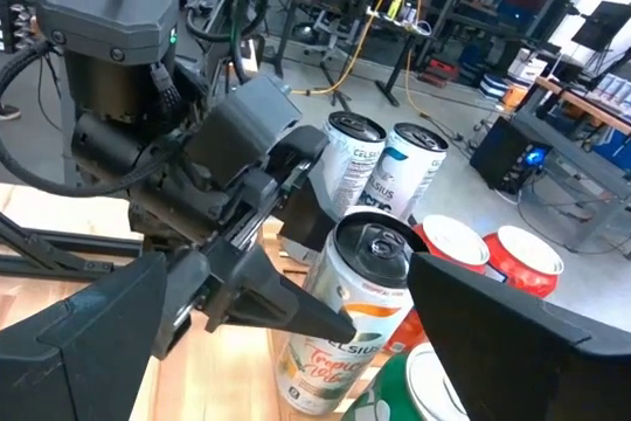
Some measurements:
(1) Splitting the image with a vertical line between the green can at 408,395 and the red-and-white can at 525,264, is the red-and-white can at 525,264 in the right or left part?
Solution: Right
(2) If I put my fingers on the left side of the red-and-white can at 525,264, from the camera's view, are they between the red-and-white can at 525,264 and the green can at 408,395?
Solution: Yes
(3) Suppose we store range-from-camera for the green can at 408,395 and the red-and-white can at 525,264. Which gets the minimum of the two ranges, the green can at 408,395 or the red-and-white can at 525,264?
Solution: The green can
